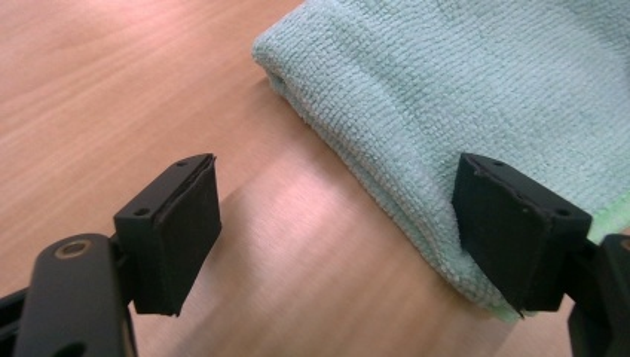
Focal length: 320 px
1. Ranking the point at [150, 259] and the cloth at [461, 95] by distance from the camera, which comes out farther?
I'd go with the cloth at [461, 95].
